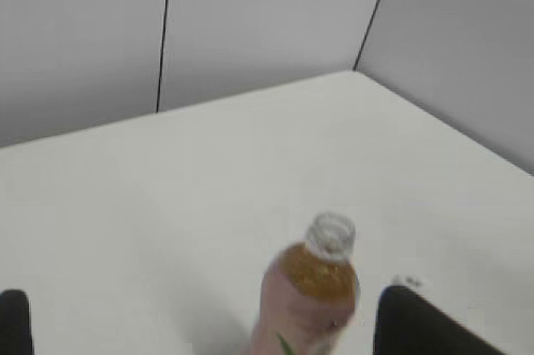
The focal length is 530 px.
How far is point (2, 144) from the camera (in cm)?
73.6
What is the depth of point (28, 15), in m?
0.656
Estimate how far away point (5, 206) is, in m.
0.584
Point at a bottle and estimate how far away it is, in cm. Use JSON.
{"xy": [311, 287], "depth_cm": 32.9}
